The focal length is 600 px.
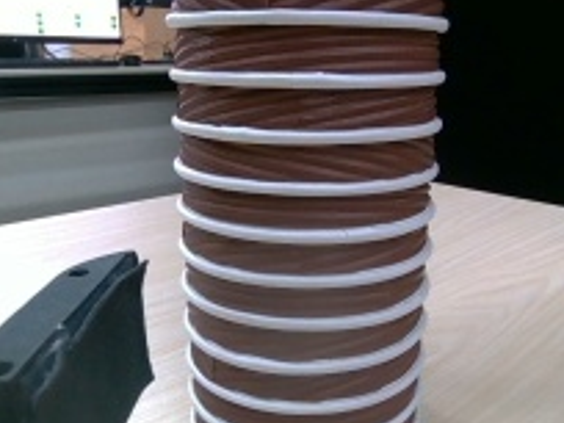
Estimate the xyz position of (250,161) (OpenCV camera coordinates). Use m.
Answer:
(-0.009, -0.014, 0.170)

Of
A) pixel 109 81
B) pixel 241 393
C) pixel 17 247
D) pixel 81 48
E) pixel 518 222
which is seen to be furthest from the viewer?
pixel 81 48

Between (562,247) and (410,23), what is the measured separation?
0.327 m

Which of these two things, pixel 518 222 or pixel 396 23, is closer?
pixel 396 23

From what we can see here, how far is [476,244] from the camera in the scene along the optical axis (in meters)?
0.442

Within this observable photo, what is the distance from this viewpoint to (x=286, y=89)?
16.2 cm

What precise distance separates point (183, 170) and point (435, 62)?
0.084 m

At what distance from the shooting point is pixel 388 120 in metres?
0.169

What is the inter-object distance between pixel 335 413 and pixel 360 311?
3.5 cm

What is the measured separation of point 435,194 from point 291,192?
459 mm

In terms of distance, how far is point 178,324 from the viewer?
12.30 inches

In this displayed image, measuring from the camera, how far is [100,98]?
1533 mm

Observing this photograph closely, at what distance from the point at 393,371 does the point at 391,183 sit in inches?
2.54

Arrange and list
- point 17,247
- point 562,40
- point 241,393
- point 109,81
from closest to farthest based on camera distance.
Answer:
1. point 241,393
2. point 17,247
3. point 562,40
4. point 109,81

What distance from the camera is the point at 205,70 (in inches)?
6.72

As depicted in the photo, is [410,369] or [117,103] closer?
[410,369]

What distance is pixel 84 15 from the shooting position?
174.9 centimetres

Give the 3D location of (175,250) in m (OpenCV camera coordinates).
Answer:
(-0.075, 0.028, 0.434)

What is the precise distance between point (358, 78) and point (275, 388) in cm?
9.6

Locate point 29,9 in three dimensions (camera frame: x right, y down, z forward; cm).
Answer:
(-67.1, -53.6, 166.8)

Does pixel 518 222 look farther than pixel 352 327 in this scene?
Yes

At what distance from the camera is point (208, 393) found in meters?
0.202

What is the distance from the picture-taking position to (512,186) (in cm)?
84.3
